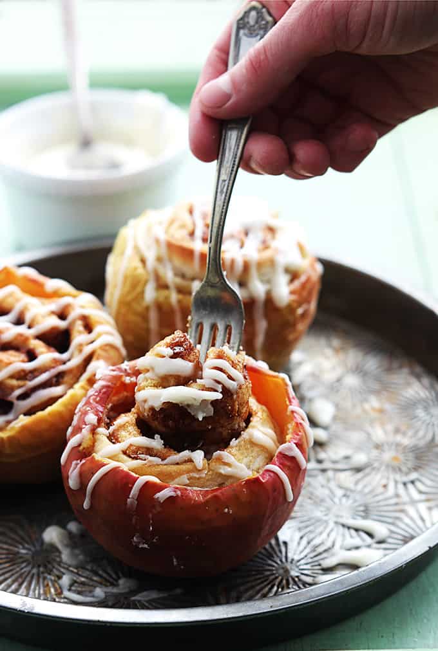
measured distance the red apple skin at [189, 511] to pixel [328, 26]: 17.6 cm
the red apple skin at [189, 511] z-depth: 42.6 cm
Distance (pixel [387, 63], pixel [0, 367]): 19.6 cm
